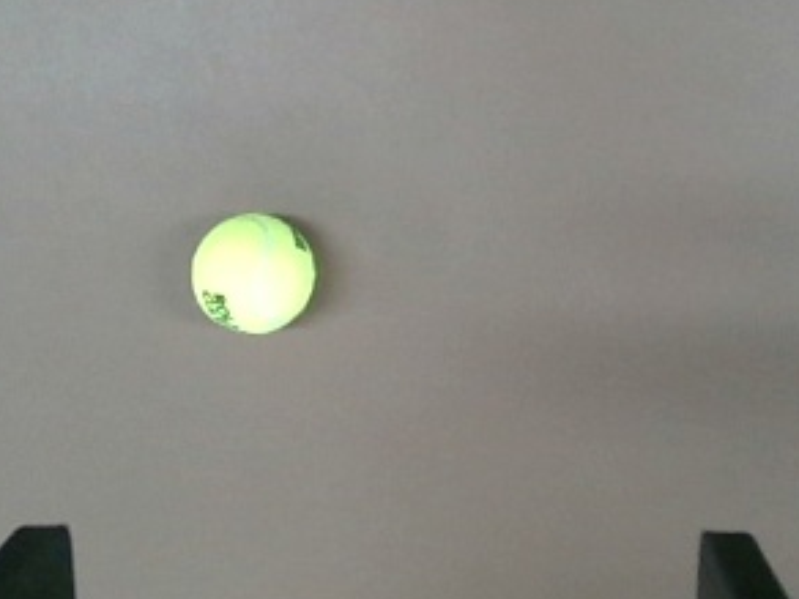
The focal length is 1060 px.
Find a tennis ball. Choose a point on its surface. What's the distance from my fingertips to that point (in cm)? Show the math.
Where the fingertips would meet: at (385, 593), depth ≈ 16.4 cm
Tennis ball: at (253, 261), depth ≈ 58.2 cm
Ahead = object depth − fingertip depth = 58.2 − 16.4 = 41.8 cm
Right of the fingertips ≈ -9.9 cm
Down from the fingertips ≈ -2.4 cm
Total distance = √(ahead² + right² + down²) = √(41.8² + (-9.9)² + (-2.4)²) = 43.0 cm
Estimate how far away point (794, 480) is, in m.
0.648
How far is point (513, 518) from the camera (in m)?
0.650
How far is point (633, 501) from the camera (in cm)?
64.9
